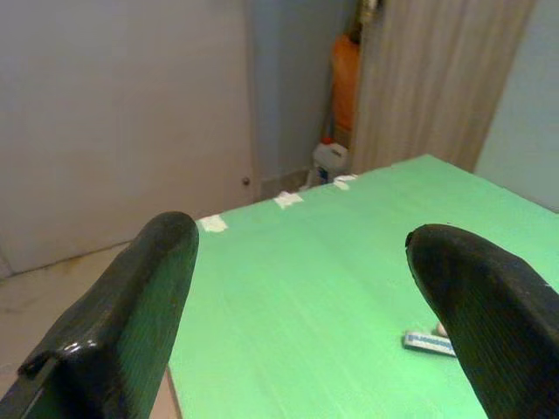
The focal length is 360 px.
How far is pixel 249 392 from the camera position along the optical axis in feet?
1.07

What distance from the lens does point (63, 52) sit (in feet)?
2.86

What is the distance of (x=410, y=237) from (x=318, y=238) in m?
0.42

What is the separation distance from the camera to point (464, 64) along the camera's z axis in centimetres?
78.2

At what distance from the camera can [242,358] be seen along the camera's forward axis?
35.7 cm

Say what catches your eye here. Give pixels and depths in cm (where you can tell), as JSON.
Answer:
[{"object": "key tag", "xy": [430, 340], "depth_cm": 35.4}, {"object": "white bottle", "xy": [331, 161]}]

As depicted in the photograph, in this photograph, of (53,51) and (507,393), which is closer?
(507,393)

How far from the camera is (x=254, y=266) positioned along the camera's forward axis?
0.47 meters

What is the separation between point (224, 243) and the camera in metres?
0.52

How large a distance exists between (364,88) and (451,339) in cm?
104.1

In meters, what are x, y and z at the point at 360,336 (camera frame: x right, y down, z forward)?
(0.080, 0.132, 0.377)

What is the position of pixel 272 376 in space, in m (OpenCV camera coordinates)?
(-0.011, 0.157, 0.340)

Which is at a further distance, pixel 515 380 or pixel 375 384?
pixel 375 384

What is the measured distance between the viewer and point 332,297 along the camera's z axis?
1.398 feet

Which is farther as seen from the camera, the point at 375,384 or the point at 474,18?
the point at 474,18

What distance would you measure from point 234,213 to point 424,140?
58.1 centimetres

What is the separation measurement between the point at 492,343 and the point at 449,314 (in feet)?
0.05

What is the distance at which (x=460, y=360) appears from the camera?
3.21 inches
